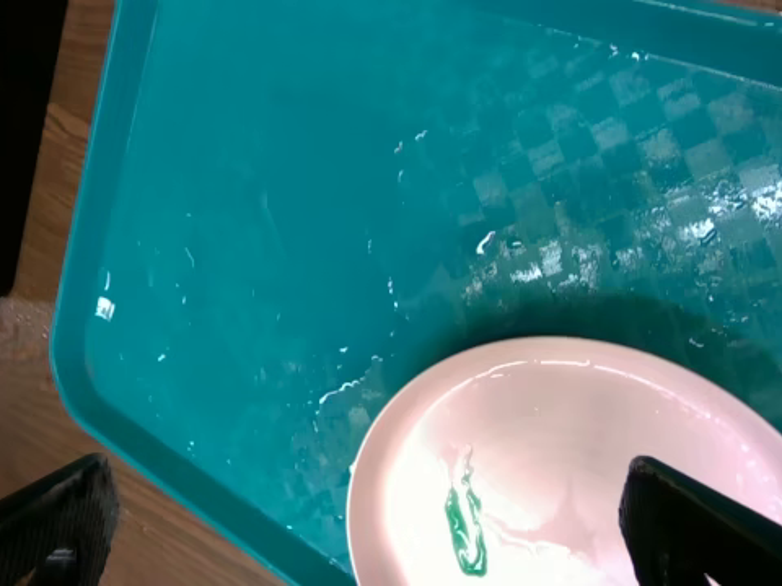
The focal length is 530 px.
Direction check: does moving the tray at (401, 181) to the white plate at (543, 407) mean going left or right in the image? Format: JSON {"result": "right"}
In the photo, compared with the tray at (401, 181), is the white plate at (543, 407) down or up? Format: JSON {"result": "down"}
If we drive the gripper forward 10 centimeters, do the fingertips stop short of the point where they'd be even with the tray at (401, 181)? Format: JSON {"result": true}
